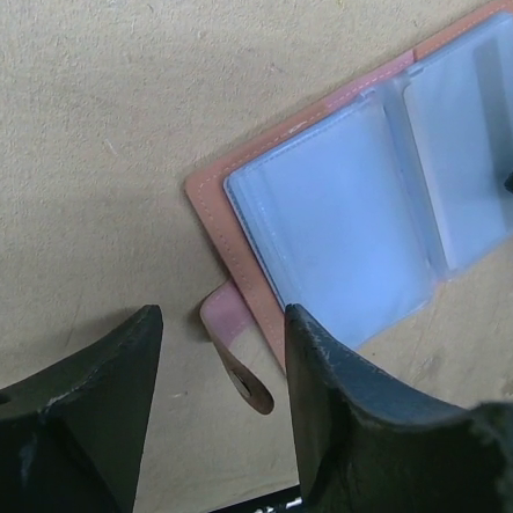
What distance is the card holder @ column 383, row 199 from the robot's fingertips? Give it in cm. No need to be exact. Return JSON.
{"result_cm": 8}
